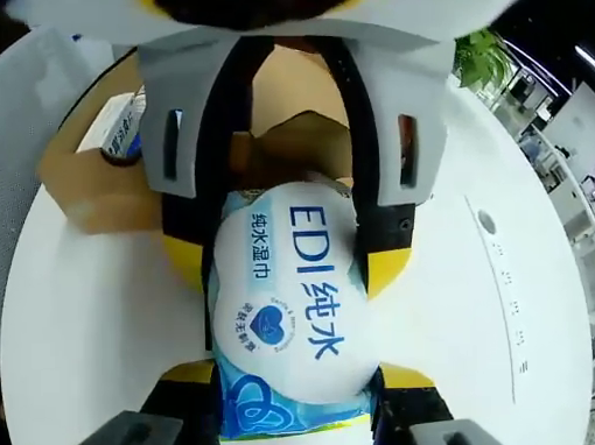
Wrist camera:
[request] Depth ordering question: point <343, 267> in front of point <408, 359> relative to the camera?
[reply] yes
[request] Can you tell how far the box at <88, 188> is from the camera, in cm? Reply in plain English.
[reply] From the viewpoint of this photo, the box at <88, 188> is 12.0 cm away.
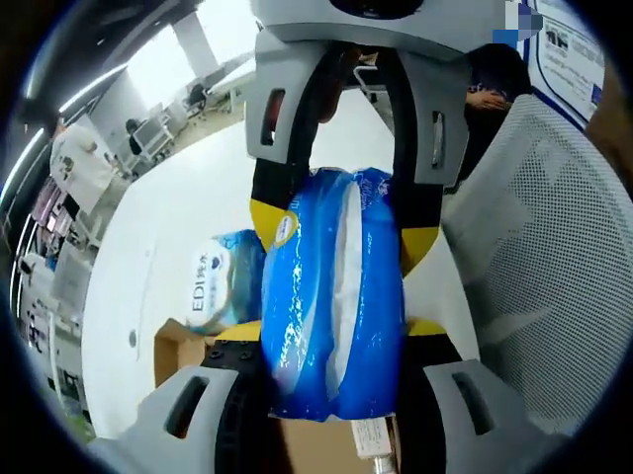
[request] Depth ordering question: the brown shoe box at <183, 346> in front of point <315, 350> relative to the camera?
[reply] no
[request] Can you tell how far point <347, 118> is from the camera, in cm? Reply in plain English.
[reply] From the viewpoint of this photo, point <347, 118> is 45.7 cm away.
